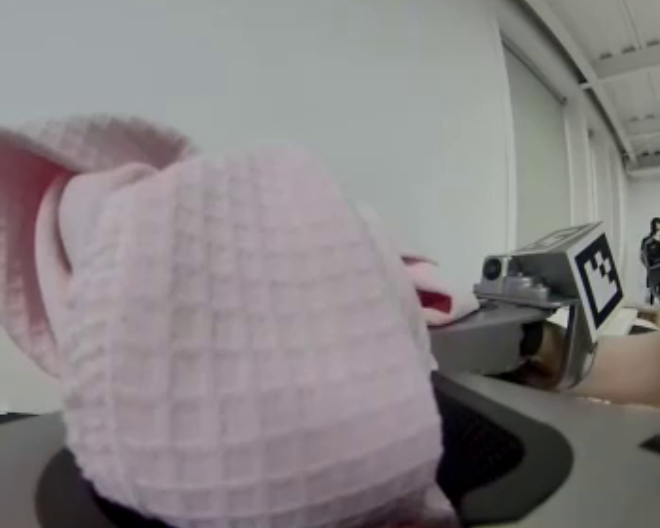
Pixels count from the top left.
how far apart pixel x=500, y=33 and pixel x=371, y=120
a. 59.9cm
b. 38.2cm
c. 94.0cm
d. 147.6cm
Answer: d.
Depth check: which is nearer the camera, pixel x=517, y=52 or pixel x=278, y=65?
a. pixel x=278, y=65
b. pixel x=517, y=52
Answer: a.
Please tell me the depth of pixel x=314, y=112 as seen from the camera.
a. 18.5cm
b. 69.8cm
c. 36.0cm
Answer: b.
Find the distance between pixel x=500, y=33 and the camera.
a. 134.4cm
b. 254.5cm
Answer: a.
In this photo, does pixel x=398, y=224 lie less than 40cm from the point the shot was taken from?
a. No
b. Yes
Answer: a.
